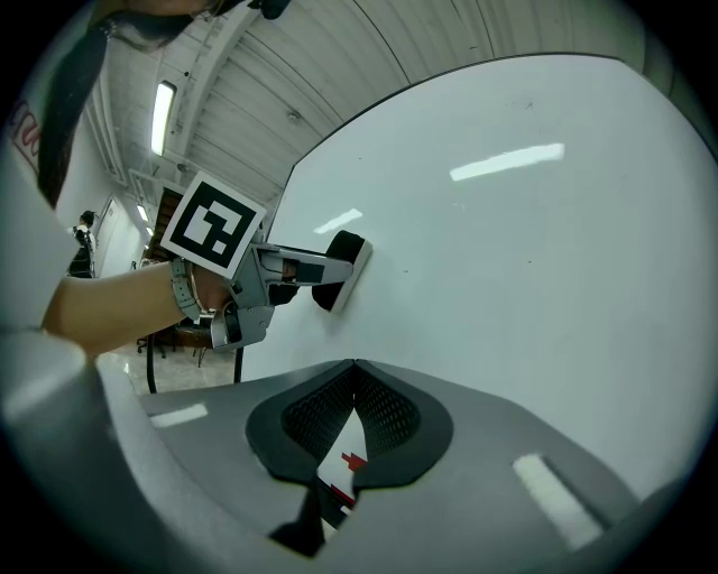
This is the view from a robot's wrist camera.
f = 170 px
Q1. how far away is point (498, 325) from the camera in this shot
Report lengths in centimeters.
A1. 11.7 cm

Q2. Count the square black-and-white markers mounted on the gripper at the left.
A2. There is one square marker.

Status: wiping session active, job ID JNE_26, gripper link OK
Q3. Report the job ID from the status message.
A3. JNE_26

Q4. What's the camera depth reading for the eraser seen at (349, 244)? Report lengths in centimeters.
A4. 22.2 cm

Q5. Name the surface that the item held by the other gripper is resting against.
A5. The whiteboard

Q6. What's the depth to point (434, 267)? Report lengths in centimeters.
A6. 16.7 cm

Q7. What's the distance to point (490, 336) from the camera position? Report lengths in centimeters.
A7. 12.0 cm

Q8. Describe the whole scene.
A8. A person wearing a wristwatch uses a hand-held gripper with a square black-and-white marker to press an eraser against a large whiteboard. The camera's own gripper, with dark textured fingers, is at the bottom of the view. Behind is a room with a white corrugated ceiling, bright strip lights and someone in the distance at the left.

